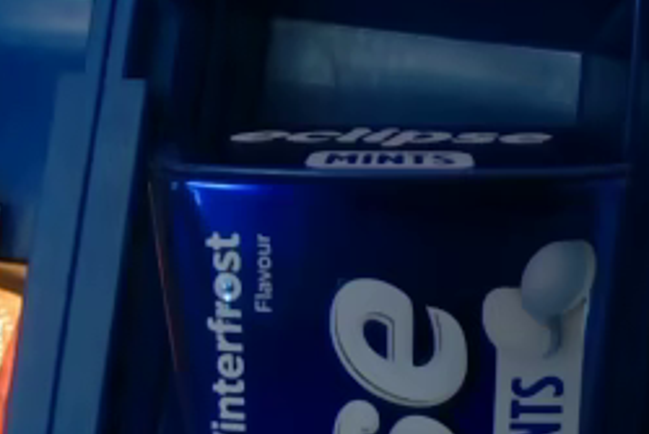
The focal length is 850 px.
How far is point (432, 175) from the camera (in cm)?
6.5
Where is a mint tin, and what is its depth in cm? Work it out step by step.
Location: (395, 427)
Edges: (188, 405), (585, 405)
Span in pixels = 585 − 188 = 397 px
True span ≈ 3.1 cm
Depth = focal length × true span / span in pixels = 850 × 3.1 / 397 = 6.6 cm
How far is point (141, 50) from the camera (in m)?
0.139
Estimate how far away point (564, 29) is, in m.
0.196
